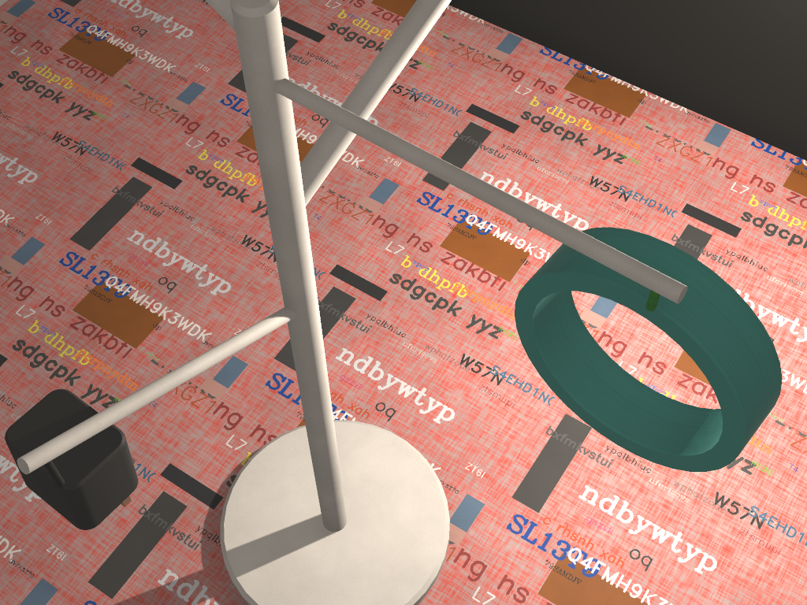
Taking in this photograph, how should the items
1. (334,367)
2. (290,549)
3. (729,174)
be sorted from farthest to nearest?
1. (729,174)
2. (334,367)
3. (290,549)

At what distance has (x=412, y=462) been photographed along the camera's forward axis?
0.764m

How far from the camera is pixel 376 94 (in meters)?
0.463

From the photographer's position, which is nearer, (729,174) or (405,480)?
(405,480)

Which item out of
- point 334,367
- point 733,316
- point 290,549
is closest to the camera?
point 733,316

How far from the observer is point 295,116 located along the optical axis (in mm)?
961

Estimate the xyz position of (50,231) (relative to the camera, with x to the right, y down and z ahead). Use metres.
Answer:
(-0.284, -0.057, 0.895)

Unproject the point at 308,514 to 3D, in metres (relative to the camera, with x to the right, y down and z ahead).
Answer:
(-0.063, 0.141, 0.744)

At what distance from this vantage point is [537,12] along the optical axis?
981 mm

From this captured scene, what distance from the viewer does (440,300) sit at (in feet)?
2.805

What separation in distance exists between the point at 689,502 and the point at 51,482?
1.537 feet

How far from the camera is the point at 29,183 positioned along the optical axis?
0.923m

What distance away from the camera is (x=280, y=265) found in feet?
1.599

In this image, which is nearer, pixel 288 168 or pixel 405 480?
pixel 288 168

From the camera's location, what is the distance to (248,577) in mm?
720

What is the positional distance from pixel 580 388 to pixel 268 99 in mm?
157

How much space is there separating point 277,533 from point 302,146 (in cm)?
35.2

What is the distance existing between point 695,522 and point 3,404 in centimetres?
49.6

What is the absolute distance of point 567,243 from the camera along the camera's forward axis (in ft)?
1.129

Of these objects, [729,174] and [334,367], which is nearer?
[334,367]

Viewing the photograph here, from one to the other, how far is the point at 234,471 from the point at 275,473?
0.114 feet

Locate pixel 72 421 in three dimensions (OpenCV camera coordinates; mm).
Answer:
(-134, 48, 452)

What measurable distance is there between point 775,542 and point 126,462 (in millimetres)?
472
